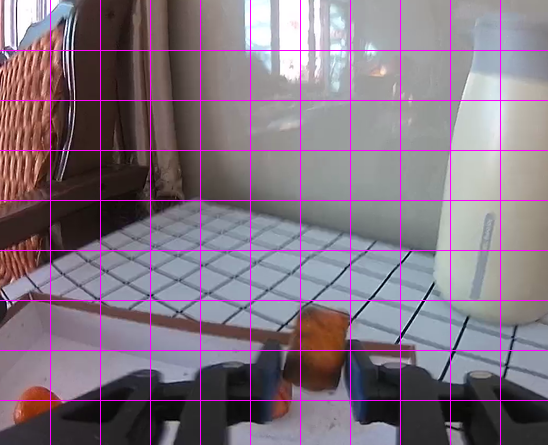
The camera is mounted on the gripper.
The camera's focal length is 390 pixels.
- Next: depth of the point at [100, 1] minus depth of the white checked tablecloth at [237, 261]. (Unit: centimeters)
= 9.3
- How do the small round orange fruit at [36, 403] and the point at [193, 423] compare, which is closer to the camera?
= point at [193, 423]
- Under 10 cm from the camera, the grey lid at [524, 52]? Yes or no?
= No
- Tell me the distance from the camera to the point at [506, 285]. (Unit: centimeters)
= 29.0
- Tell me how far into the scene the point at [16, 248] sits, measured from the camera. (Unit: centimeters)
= 68.3
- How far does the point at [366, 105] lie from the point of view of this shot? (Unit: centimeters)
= 47.7
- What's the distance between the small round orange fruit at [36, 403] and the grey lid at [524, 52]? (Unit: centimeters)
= 42.4
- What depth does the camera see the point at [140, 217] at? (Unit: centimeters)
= 71.1
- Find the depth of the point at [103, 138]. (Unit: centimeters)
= 62.8
